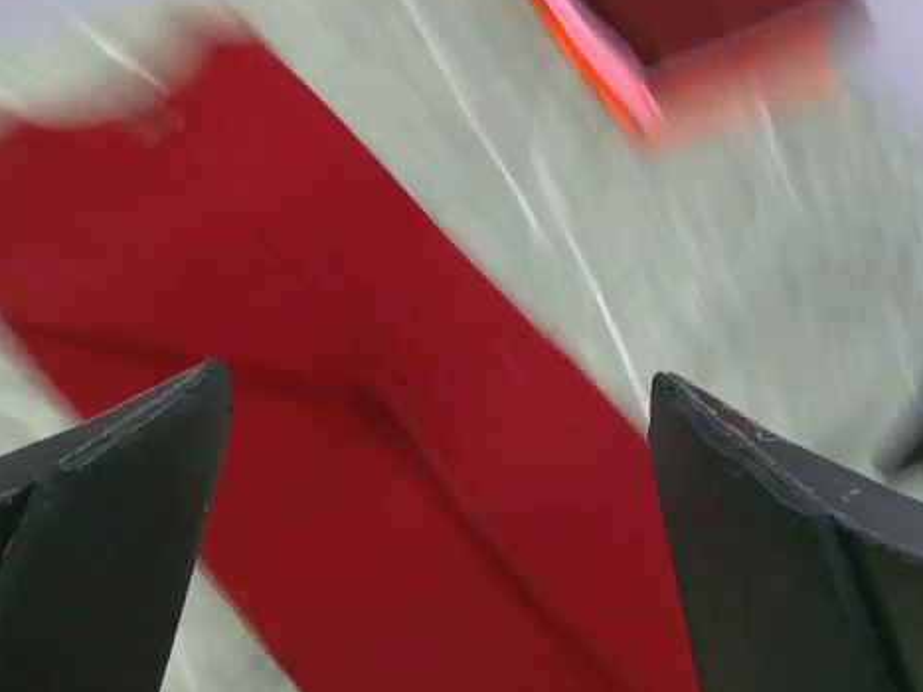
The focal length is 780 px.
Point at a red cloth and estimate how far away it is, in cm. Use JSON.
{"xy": [437, 542], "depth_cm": 41.2}
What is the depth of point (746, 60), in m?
0.629
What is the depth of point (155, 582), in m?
0.115
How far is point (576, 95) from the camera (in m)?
0.598
